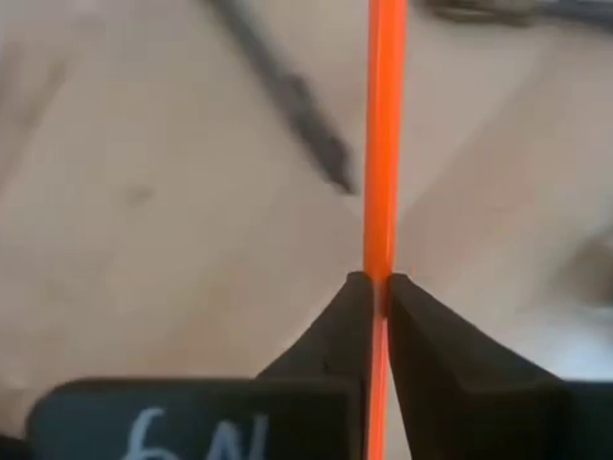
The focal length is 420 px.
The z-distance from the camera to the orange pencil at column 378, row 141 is 100 mm.
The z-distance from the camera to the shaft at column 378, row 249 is 107 mm.
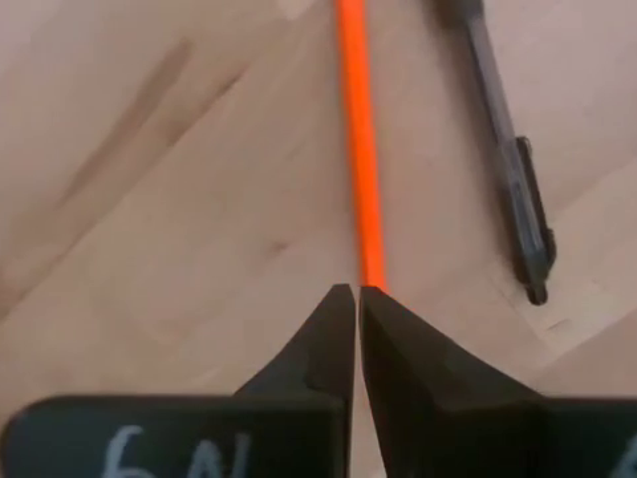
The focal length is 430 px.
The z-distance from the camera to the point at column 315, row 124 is 139 mm.
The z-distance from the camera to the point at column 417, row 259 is 154 mm.
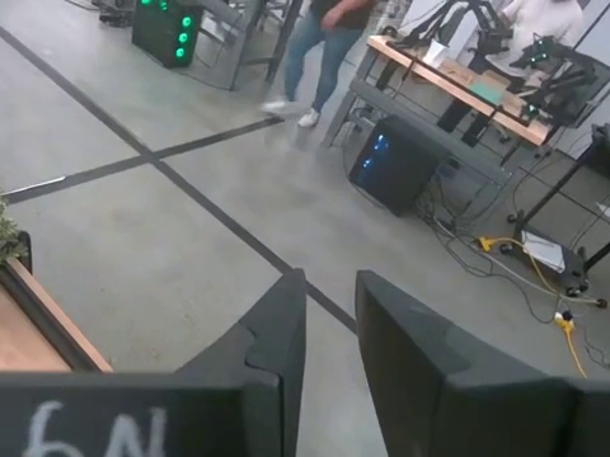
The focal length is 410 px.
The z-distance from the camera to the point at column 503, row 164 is 2656 mm.
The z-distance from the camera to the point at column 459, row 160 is 2675 mm.
